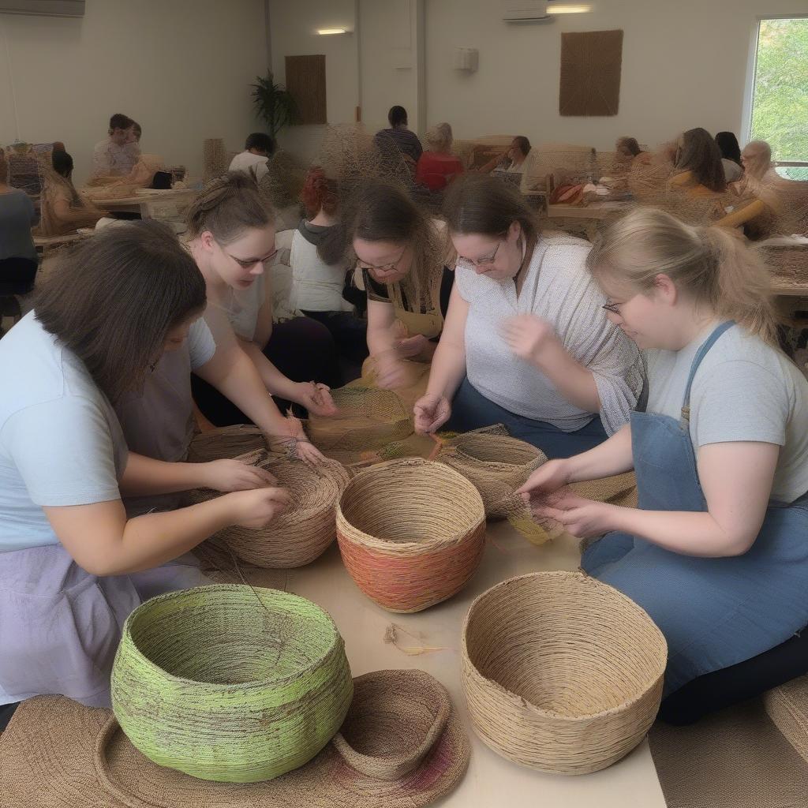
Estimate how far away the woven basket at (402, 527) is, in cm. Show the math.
Opposite edges: (410, 459), (410, 614)
Physical size ≈ 26.8 cm
Size in the image = 614 − 459 = 155 px
Focal length ≈ 810 px
Distance = focal length × physical size ÷ size in the image = 810 × 26.8 ÷ 155 = 140.1 cm
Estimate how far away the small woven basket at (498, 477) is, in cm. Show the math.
Opposite edges: (437, 455), (524, 506)
Physical size ≈ 19.6 cm
Size in the image = √((524 − 437)² + (506 − 455)²) = 101 px
Distance = focal length × physical size ÷ size in the image = 810 × 19.6 ÷ 101 = 157.2 cm
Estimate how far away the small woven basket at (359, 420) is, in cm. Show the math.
Opposite edges: (307, 424), (411, 411)
Physical size ≈ 24.6 cm
Size in the image = √((411 − 307)² + (424 − 411)²) = 105 px
Distance = focal length × physical size ÷ size in the image = 810 × 24.6 ÷ 105 = 189.8 cm
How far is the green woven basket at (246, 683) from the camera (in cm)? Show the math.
Opposite edges: (110, 683), (352, 683)
Physical size ≈ 28.2 cm
Size in the image = 352 − 110 = 242 px
Distance = focal length × physical size ÷ size in the image = 810 × 28.2 ÷ 242 = 94.4 cm
